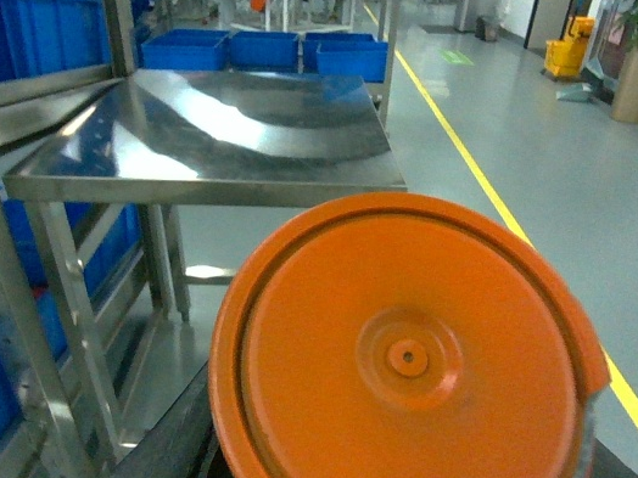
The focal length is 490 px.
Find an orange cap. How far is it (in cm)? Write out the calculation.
Location: (407, 361)
Endpoints: (212, 352), (602, 352)
Apparent size = 602 − 212 = 390 px
Physical size ≈ 5.2 cm
Distance = focal length × physical size ÷ apparent size = 490 × 5.2 ÷ 390 = 6.5 cm
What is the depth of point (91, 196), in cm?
65.1
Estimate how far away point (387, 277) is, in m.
0.066
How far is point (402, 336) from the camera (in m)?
0.066
